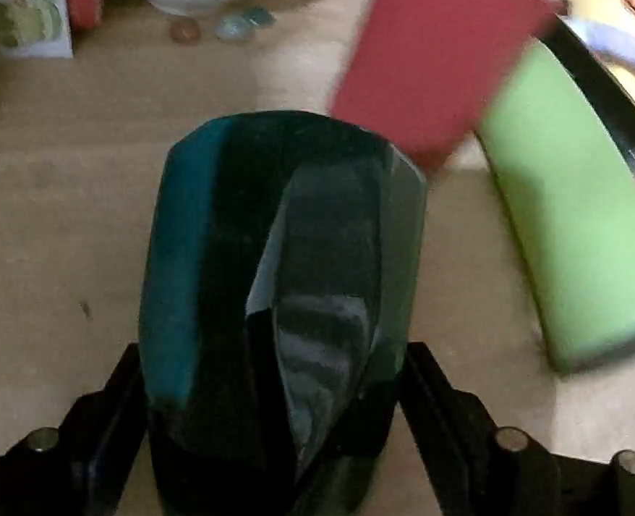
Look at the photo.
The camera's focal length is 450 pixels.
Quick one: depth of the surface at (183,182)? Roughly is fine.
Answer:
9 cm.
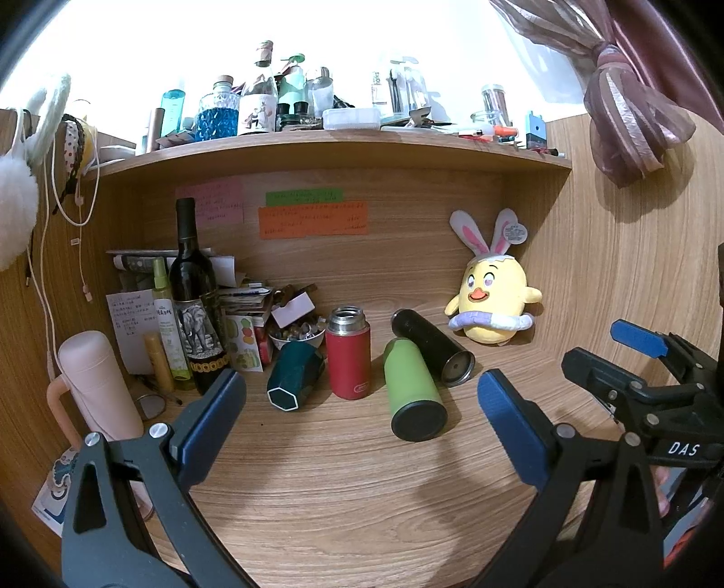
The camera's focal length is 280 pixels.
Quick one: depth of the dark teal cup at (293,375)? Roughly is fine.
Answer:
35 cm.
